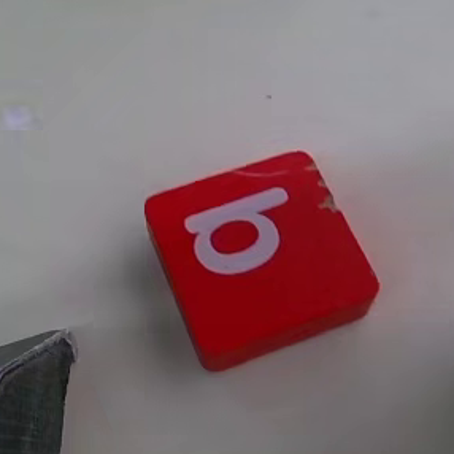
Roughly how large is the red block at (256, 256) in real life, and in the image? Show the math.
Real size ~ 3.0 cm
Edges: (174, 288), (346, 222)
Size in the image = sqrt((346 - 174)**2 + (288 - 222)**2) = 184 px
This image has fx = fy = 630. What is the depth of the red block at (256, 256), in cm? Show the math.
Depth = focal length * real size / size in the image = 630 * 3.0 / 184 = 10.3 cm
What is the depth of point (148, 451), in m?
0.100
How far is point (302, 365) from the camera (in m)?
0.106
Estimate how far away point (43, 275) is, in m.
0.113
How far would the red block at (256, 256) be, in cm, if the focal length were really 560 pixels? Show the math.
Depth = focal length * real size / size in the image = 560 * 3.0 / 184 = 9.1 cm
